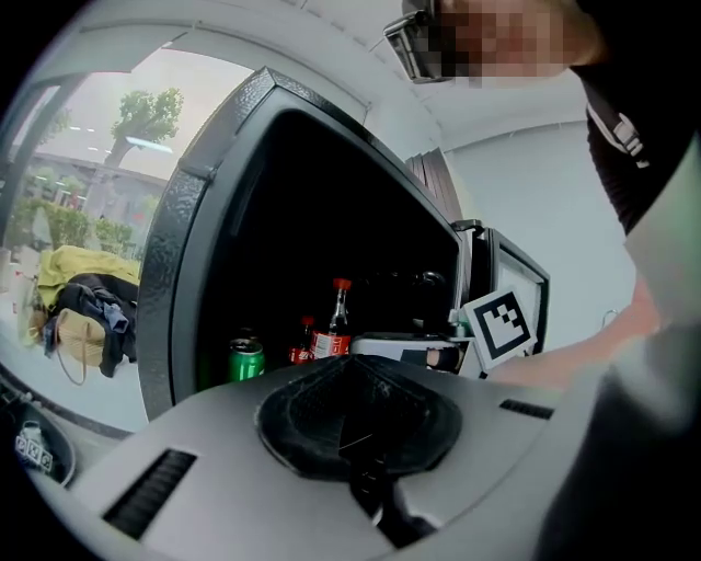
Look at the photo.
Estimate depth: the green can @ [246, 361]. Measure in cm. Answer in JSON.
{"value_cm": 18.3}
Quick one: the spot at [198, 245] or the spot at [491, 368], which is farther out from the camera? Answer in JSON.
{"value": "spot at [491, 368]"}
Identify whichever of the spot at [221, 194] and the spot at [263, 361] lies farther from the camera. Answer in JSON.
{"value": "spot at [263, 361]"}
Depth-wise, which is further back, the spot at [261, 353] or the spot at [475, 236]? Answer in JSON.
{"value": "spot at [475, 236]"}
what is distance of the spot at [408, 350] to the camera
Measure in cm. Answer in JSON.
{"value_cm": 14.7}
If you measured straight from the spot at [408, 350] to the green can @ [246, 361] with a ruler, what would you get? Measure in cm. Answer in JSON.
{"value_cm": 19.8}
